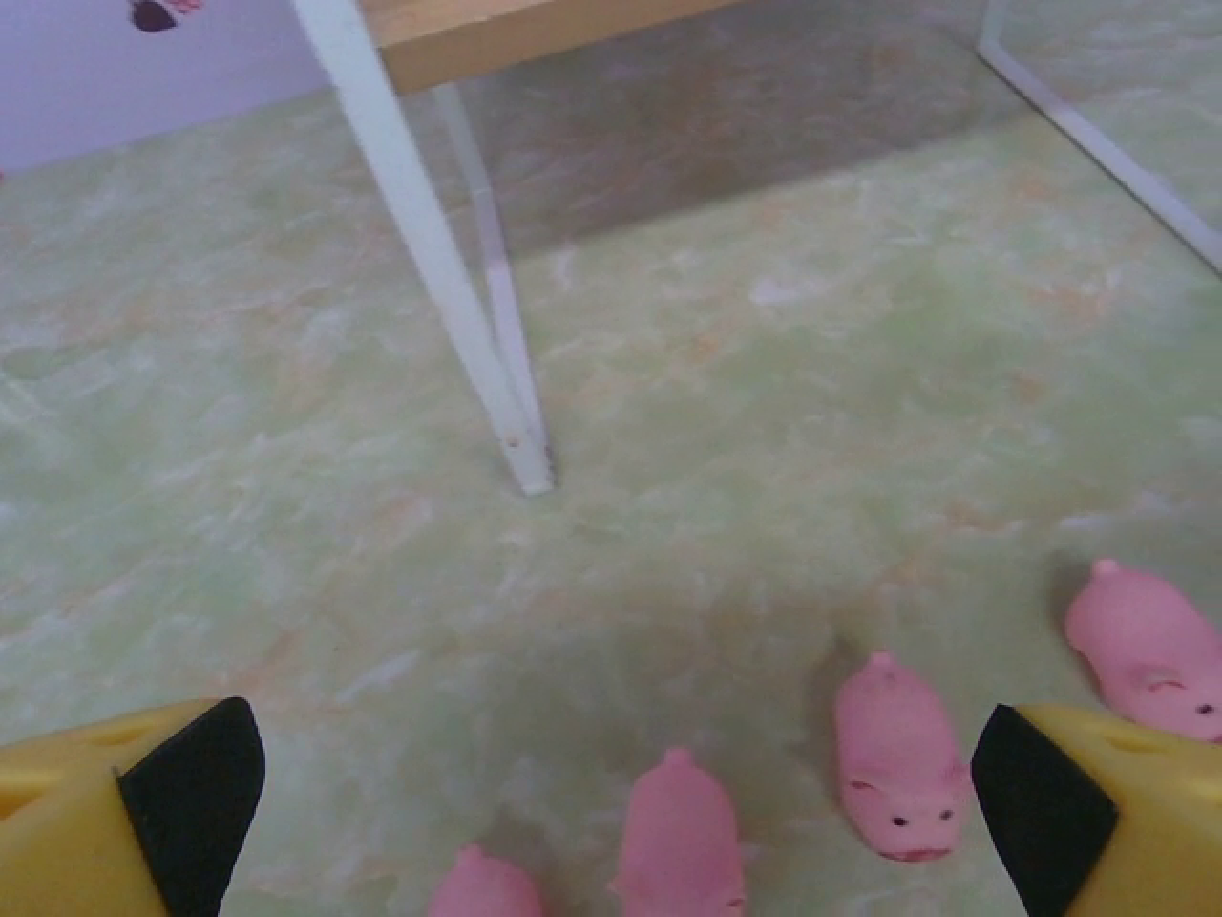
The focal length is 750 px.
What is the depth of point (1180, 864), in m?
0.062
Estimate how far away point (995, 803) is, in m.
0.090
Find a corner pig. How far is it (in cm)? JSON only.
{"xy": [1152, 648], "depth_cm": 19.1}
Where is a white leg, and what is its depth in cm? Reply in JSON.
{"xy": [503, 405], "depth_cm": 23.8}
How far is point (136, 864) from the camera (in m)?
0.072
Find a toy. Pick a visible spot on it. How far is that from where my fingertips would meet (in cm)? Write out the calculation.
Where the fingertips would meet: pixel (619, 692), depth ≈ 9.5 cm
Toy: pixel (905, 784), depth ≈ 18.1 cm
Ahead = object depth − fingertip depth = 18.1 − 9.5 = 8.6 cm
Right of the fingertips ≈ 7.1 cm
Down from the fingertips ≈ 5.0 cm
Distance = √(ahead² + right² + down²) = √(8.6² + 7.1² + 5.0²) = 12.2 cm
